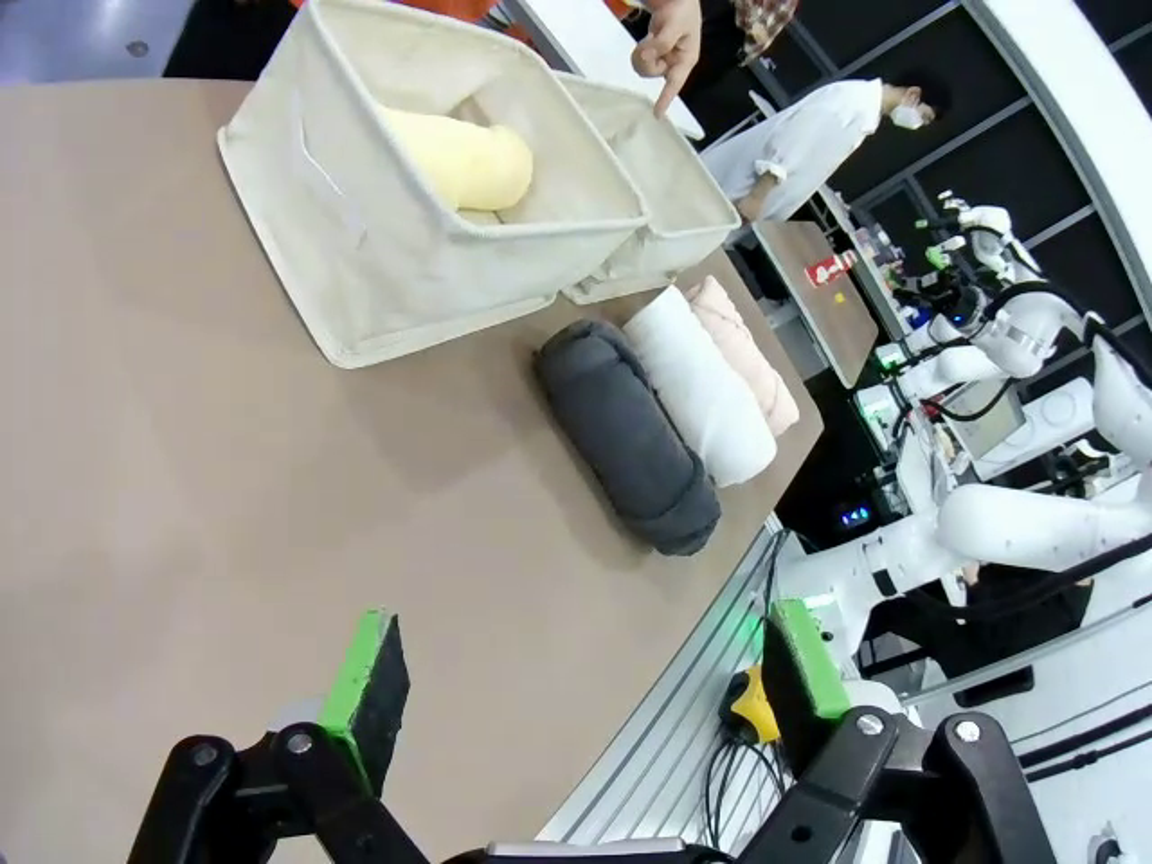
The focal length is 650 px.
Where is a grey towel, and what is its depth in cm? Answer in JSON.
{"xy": [629, 434], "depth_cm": 51.0}
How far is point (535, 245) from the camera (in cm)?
40.5
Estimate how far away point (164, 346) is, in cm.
31.4
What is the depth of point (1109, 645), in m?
2.119
